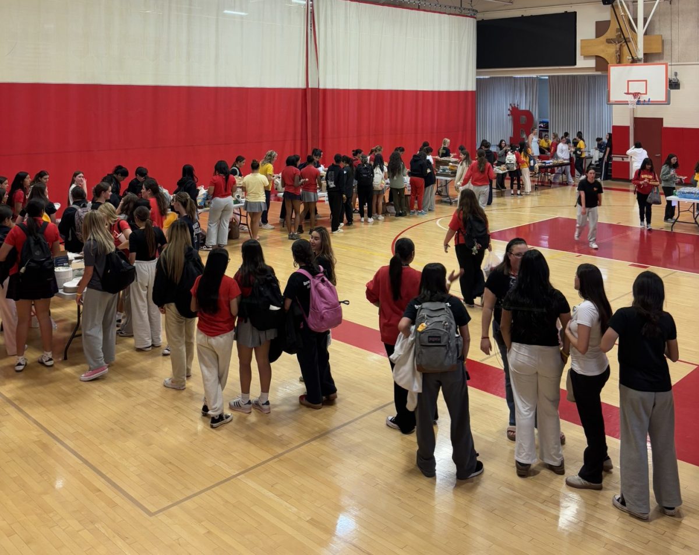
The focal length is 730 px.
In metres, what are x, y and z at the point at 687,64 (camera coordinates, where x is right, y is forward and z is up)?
(9.19, 19.97, 5.80)

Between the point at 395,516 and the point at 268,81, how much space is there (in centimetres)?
1526

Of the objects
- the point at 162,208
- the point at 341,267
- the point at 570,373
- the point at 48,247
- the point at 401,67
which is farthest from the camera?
the point at 401,67

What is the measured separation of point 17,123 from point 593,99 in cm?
1971

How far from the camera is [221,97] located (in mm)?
17406

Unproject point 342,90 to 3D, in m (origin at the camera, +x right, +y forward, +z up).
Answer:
(-0.19, 20.31, 5.17)

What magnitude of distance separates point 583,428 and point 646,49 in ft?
59.2

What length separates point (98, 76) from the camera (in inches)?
596

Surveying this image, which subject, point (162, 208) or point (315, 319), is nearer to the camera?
point (315, 319)

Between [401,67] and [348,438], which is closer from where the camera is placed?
[348,438]

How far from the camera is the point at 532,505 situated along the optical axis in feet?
15.9

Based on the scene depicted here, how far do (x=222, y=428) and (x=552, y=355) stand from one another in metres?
2.79

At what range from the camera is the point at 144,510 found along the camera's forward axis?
15.9 ft

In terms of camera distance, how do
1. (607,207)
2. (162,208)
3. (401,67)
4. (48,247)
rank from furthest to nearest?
(401,67) → (607,207) → (162,208) → (48,247)

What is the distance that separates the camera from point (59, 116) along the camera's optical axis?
14.7 metres

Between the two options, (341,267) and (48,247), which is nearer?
(48,247)

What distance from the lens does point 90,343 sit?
6.98 meters

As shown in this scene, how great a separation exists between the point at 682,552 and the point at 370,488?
1.99m

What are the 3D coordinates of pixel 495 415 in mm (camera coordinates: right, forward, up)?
(1242, 6242, -1177)

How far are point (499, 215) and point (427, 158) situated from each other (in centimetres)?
205

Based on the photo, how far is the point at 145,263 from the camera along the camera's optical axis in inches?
293

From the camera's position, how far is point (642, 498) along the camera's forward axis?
15.1 feet

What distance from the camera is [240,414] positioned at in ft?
20.8
